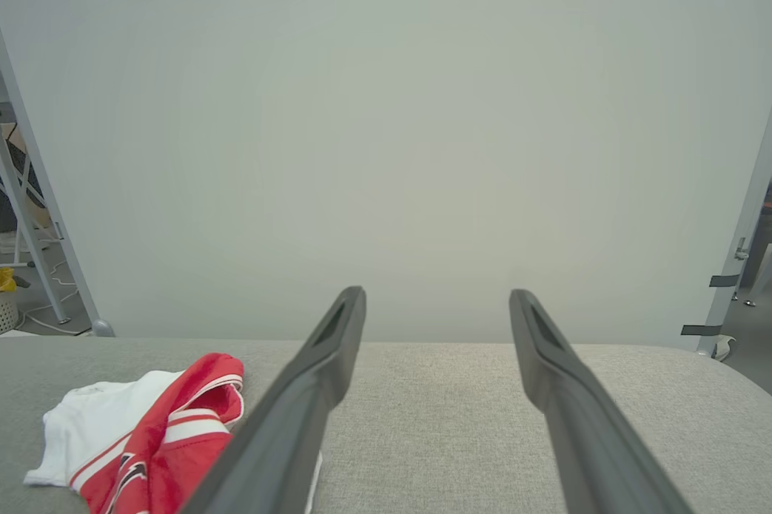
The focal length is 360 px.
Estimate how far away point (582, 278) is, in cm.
59.3
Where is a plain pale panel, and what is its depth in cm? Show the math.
Pixel: (397, 149)
Endpoints: (48, 174), (751, 174)
Apparent span = 751 − 48 = 703 px
Physical span ≈ 116.5 cm
Distance = focal length × physical span / apparent span = 360 × 116.5 / 703 = 59.7 cm
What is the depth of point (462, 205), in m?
0.57
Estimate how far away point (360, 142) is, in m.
0.55
